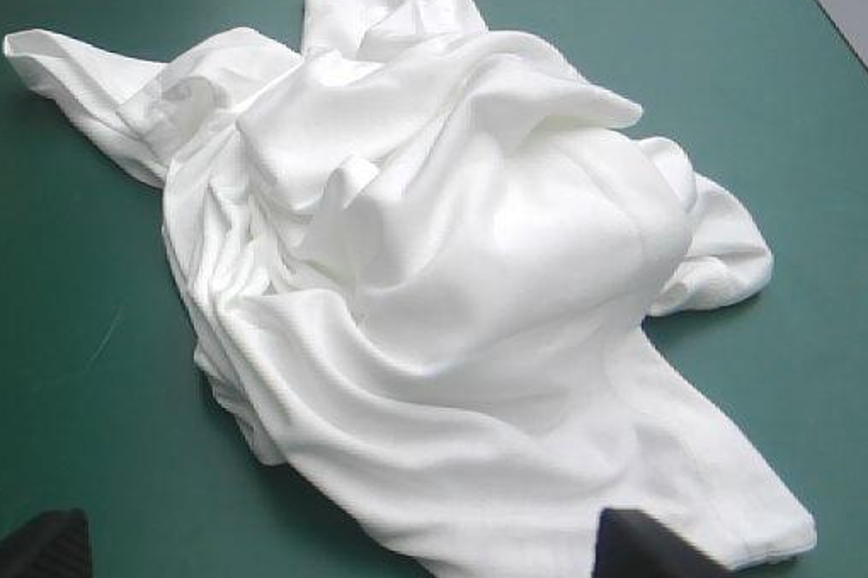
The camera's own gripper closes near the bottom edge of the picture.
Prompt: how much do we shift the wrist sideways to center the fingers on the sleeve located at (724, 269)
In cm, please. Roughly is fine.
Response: Looks like 15 cm right.

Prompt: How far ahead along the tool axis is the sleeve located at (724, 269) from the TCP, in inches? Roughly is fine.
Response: 8 in.

